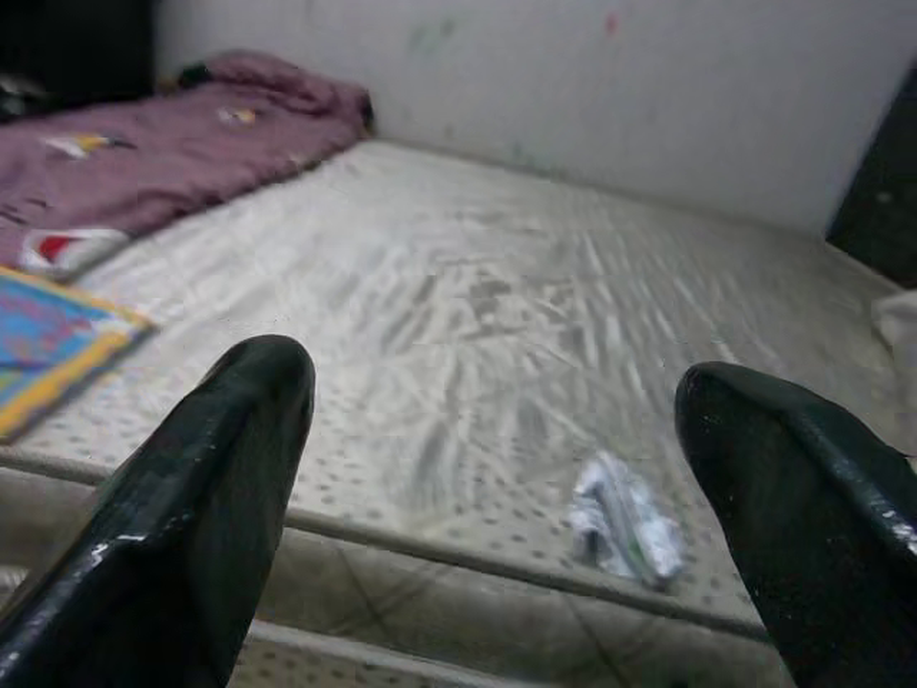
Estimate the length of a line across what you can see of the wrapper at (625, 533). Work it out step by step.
True span ~ 6.2 cm
Opposite edges: (610, 572), (646, 483)
Span in pixels = sqrt((646 - 610)**2 + (572 - 483)**2) = 96 px
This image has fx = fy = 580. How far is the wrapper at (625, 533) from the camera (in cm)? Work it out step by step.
Distance = focal length * true span / span in pixels = 580 * 6.2 / 96 = 37.5 cm
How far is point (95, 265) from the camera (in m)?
0.594
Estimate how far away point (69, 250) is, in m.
0.572
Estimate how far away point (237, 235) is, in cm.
73.9
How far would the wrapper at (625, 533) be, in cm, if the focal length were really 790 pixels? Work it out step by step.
Distance = focal length * true span / span in pixels = 790 * 6.2 / 96 = 51.0 cm
